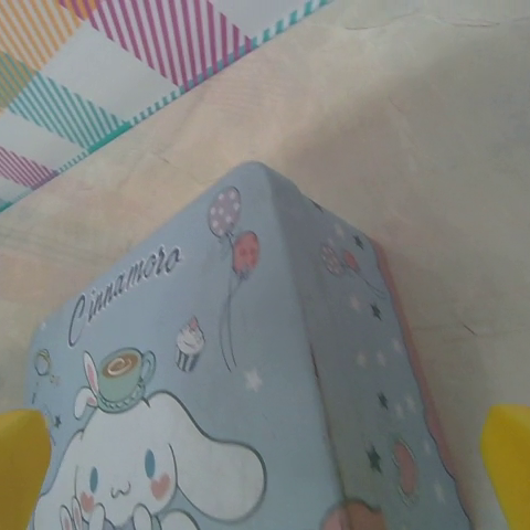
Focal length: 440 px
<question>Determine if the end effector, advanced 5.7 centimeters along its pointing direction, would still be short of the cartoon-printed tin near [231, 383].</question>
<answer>No.</answer>
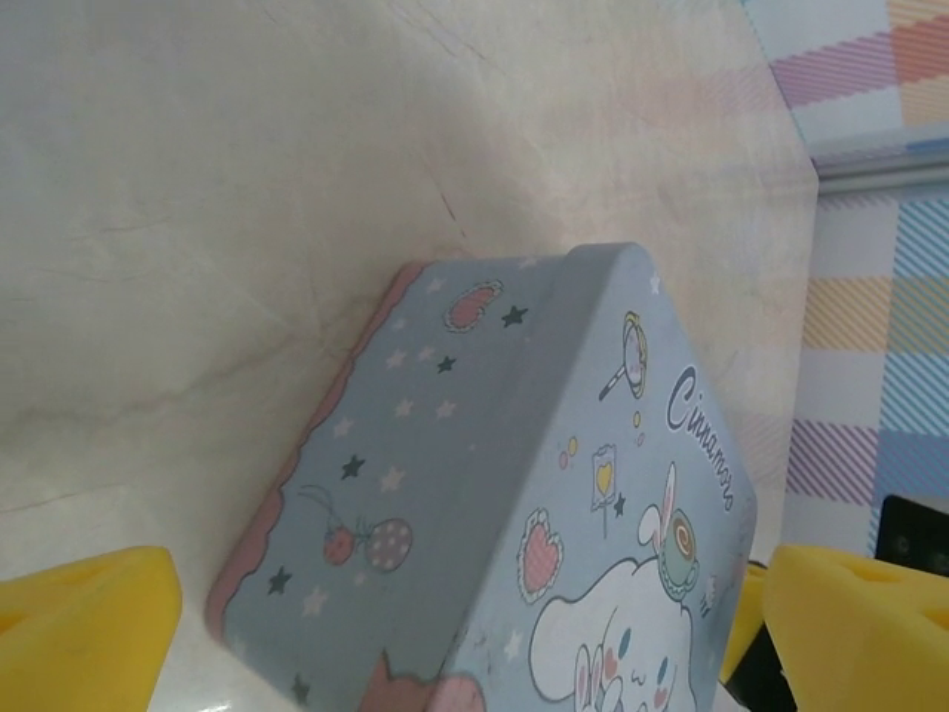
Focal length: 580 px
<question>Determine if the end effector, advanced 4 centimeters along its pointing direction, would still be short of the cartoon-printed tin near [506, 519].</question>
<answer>No.</answer>
